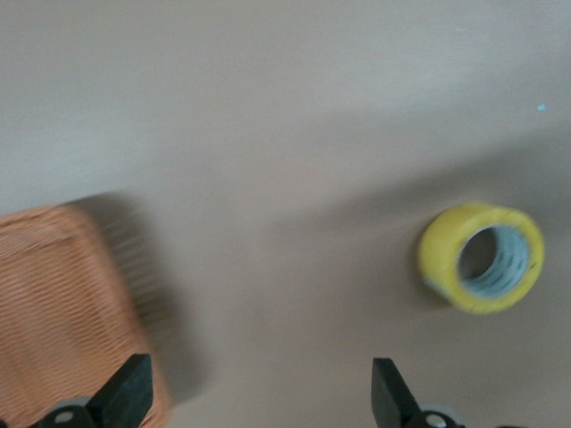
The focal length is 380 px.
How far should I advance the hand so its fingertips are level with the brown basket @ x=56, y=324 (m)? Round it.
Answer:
0.22 m
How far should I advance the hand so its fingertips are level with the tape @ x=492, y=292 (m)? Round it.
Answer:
0.23 m
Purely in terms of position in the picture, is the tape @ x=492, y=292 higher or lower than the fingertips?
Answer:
higher
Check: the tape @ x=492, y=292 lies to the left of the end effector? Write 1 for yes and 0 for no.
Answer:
0
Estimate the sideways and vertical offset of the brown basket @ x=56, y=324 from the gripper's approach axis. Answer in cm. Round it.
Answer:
23 cm left / 5 cm down
